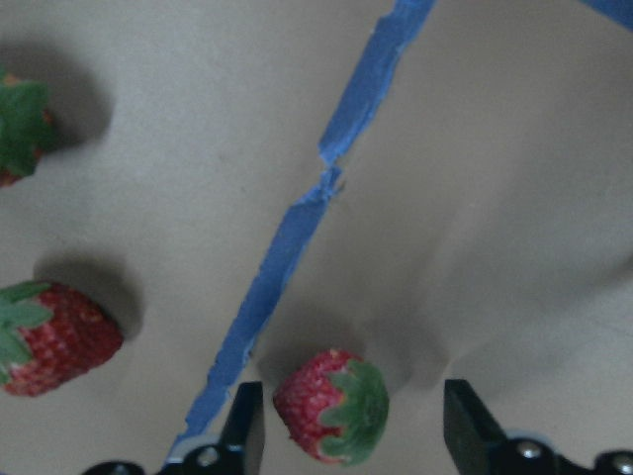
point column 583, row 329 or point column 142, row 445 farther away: Point column 142, row 445.
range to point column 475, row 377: 15 cm.
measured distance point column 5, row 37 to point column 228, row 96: 5 cm.
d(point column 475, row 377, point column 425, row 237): 5 cm.
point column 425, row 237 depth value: 13 cm.
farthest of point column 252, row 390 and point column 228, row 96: Point column 252, row 390.
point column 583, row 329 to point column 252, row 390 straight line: 10 cm.
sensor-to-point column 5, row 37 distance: 11 cm.
